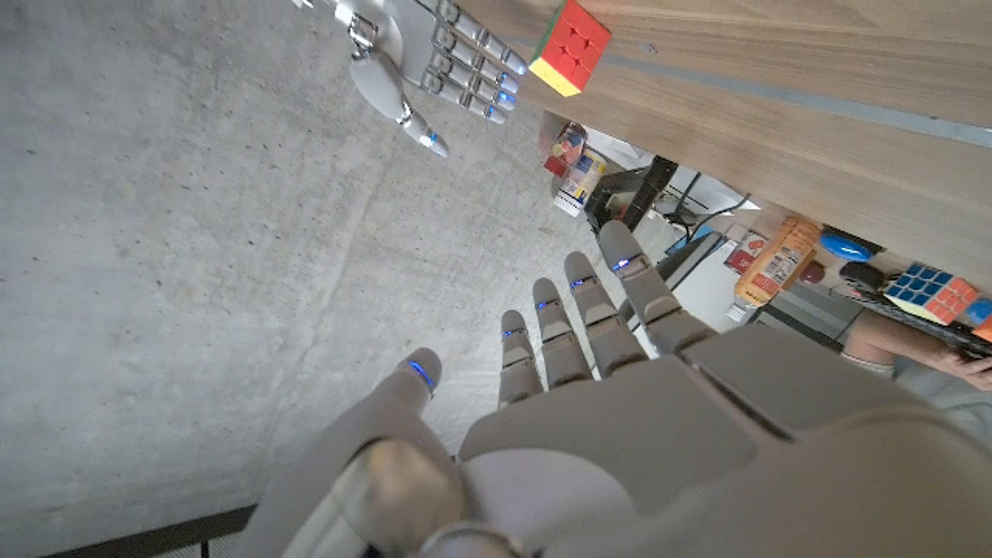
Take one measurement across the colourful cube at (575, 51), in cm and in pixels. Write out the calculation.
Real span ~ 5.8 cm
Opposite edges: (545, 36), (597, 63)
Span in the image = sqrt((597 - 545)**2 + (63 - 36)**2) = 59 px
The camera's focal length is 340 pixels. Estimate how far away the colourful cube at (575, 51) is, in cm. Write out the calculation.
Depth = focal length * real span / span in the image = 340 * 5.8 / 59 = 33.4 cm
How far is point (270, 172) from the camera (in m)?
0.725
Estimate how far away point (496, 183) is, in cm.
108.0
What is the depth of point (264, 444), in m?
1.077
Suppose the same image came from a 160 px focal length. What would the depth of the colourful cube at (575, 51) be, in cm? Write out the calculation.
Depth = focal length * real span / span in the image = 160 * 5.8 / 59 = 15.7 cm
